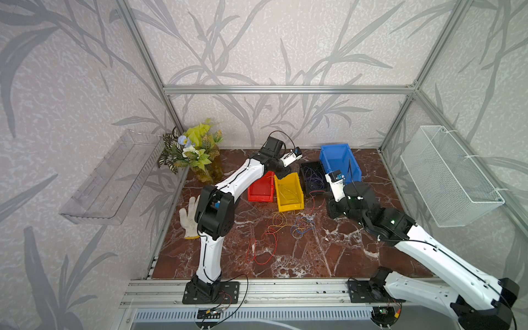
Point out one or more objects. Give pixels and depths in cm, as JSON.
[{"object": "artificial plant in vase", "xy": [196, 148], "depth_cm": 90.2}, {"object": "white wire mesh basket", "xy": [453, 194], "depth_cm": 63.2}, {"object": "aluminium front rail", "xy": [151, 292], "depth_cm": 76.8}]
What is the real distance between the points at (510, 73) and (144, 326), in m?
1.415
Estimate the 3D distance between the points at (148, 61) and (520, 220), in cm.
135.9
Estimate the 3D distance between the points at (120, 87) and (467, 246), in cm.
137.8
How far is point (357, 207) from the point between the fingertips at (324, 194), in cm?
20.6
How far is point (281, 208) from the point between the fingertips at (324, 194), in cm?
27.4
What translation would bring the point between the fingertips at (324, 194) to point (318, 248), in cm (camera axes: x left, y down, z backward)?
-0.4, 24.9, -12.9
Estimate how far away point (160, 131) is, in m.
0.983
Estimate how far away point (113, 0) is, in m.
0.693
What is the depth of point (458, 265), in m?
0.420
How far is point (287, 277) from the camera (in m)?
0.790
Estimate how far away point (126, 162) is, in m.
0.755
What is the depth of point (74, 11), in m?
0.569
